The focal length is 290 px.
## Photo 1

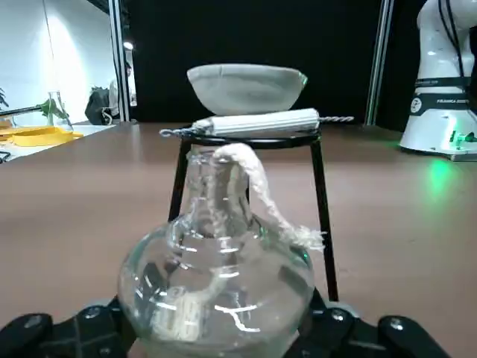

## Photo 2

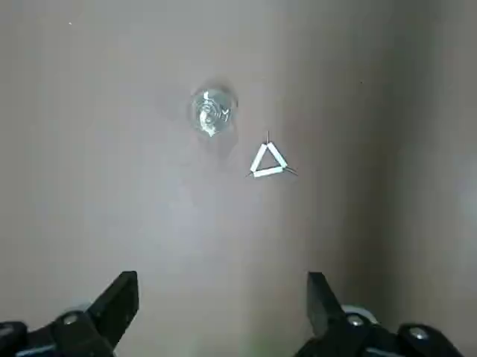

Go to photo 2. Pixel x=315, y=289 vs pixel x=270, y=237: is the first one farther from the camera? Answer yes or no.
No.
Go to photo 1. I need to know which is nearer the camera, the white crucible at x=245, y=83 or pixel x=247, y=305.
Pixel x=247, y=305.
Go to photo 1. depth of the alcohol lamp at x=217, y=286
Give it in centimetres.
10.1 cm.
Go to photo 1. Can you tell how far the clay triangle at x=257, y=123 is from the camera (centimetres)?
13.9 cm.
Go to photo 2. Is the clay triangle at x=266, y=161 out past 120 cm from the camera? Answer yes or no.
No.
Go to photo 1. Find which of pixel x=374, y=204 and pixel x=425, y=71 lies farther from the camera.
Pixel x=425, y=71.
